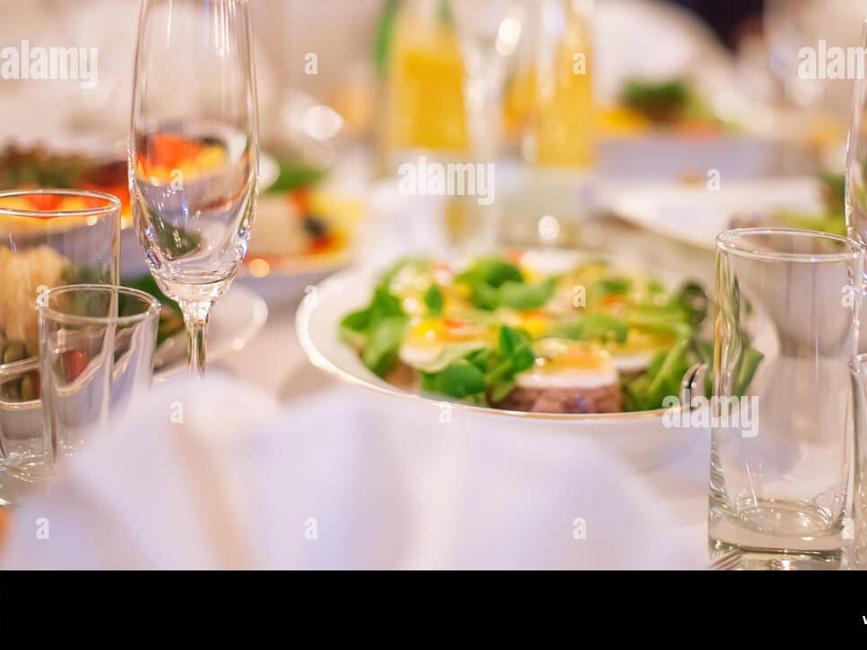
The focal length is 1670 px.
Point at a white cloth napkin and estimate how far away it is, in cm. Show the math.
Location: (335, 491)
Endpoints: (21, 508), (701, 543)
Span in the image = sqrt((701 - 21)**2 + (543 - 508)**2) = 681 px
Actual span ~ 24.8 cm
Distance from the camera = focal length * actual span / span in the image = 1670 * 24.8 / 681 = 60.8 cm
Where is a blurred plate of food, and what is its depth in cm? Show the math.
Location: (520, 341)
Endpoints: (296, 316), (771, 348)
Span in the image = sqrt((771 - 296)**2 + (348 - 316)**2) = 476 px
Actual span ~ 24.3 cm
Distance from the camera = focal length * actual span / span in the image = 1670 * 24.3 / 476 = 85.3 cm
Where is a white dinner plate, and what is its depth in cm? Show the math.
Location: (349, 368)
Endpoints: (296, 316), (674, 456)
Span in the image = sqrt((674 - 296)**2 + (456 - 316)**2) = 403 px
Actual span ~ 19.5 cm
Distance from the camera = focal length * actual span / span in the image = 1670 * 19.5 / 403 = 80.8 cm
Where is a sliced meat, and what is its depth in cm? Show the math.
Location: (564, 400)
Endpoints: (492, 405), (624, 400)
Span in the image = sqrt((624 - 492)**2 + (405 - 400)**2) = 132 px
Actual span ~ 6.3 cm
Distance from the camera = focal length * actual span / span in the image = 1670 * 6.3 / 132 = 79.7 cm
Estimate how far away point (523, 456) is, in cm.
62.7
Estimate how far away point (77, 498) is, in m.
0.592
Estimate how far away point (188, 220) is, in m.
0.756
